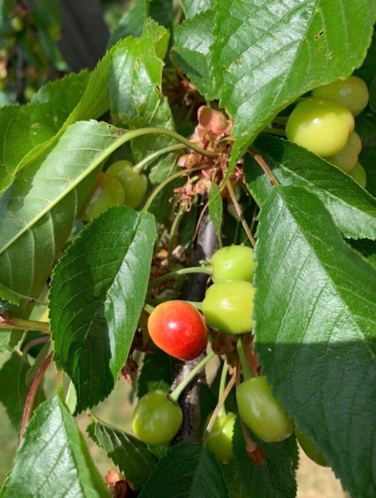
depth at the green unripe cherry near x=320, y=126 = 19.6 cm
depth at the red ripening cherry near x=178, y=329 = 19.5 cm
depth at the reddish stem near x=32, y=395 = 20.9 cm
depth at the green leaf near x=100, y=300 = 20.2 cm
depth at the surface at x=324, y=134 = 19.6 cm
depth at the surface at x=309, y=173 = 19.9 cm
